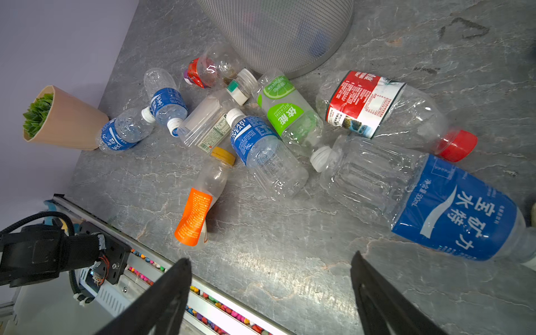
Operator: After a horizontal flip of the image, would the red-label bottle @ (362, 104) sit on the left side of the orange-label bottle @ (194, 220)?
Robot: yes
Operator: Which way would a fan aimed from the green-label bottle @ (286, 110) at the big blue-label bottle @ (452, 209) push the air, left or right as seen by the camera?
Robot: right
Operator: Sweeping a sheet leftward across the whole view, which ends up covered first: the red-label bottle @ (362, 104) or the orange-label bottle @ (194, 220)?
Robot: the red-label bottle
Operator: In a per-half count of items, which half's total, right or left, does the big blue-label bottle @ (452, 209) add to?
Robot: right
